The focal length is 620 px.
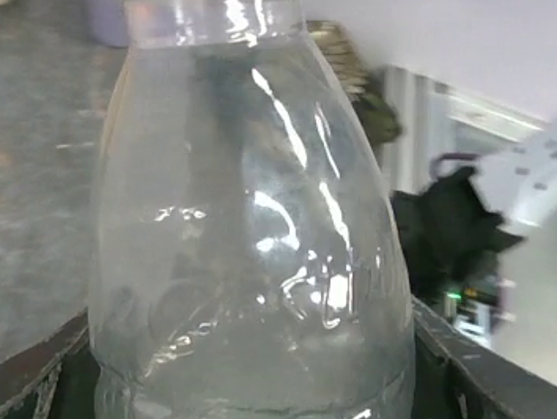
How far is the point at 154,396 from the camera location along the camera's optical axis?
0.09 meters

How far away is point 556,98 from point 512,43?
113 millimetres

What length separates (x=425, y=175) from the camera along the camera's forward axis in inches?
28.34

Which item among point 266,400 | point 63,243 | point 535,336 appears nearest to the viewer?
point 266,400

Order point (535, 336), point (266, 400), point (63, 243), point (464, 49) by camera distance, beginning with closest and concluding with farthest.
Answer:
1. point (266, 400)
2. point (63, 243)
3. point (535, 336)
4. point (464, 49)

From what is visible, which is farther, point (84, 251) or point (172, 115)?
point (84, 251)

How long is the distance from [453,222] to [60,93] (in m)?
0.40

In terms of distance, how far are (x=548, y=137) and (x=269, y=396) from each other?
0.45m

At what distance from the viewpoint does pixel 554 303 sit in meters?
0.68

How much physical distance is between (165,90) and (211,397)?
0.04 m

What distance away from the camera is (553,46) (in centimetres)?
75.9

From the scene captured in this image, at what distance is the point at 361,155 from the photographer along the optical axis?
0.317ft

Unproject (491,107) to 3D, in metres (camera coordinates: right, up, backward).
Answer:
(0.282, 0.134, -0.823)

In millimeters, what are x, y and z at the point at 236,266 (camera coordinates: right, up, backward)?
(-6, -8, -85)

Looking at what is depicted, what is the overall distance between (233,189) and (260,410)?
0.03 m

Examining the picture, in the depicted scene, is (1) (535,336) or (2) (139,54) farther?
(1) (535,336)

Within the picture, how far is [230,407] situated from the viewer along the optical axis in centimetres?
8.6

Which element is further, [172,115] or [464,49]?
[464,49]

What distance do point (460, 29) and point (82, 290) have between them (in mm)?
541

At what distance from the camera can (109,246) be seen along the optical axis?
0.310 feet

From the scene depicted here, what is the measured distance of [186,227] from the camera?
0.285 feet

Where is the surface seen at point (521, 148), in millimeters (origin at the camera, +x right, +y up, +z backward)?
(192, 48, -491)

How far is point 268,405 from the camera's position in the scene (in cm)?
8.6
